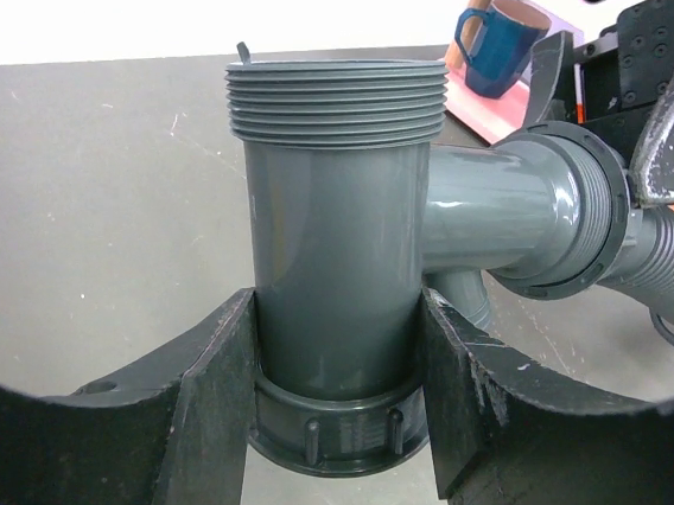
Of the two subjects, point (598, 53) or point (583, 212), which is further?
point (598, 53)

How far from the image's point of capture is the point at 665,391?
0.421 meters

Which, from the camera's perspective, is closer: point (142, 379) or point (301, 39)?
point (142, 379)

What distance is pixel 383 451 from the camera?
0.129m

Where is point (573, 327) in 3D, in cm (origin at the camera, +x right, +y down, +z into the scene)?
(22.8, 7.3, 44.6)

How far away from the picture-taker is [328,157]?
0.329 feet

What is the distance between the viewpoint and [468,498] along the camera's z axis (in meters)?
0.091

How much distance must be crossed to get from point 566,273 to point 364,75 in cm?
11.9

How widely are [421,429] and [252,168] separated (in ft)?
0.289

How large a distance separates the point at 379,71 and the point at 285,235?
4.2 cm

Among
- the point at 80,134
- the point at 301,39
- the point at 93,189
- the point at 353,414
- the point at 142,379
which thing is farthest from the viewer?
the point at 301,39

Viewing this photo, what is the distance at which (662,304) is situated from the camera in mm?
231

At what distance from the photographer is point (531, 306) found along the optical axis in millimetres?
450

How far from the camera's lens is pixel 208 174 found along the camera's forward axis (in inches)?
18.06

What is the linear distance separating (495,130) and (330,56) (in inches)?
10.80

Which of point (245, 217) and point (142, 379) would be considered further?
point (245, 217)

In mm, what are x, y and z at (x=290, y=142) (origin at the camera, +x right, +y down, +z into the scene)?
(-10, -24, 100)

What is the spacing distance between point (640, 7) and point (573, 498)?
25.4 cm

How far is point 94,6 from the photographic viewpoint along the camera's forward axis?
52.5 centimetres

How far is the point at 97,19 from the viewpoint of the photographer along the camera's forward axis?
53.7 cm

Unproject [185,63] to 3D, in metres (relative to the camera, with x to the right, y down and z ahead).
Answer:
(-0.192, -0.240, 0.580)

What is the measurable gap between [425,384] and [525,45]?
58.8 centimetres

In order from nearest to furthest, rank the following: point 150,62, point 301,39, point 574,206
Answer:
point 574,206 → point 150,62 → point 301,39
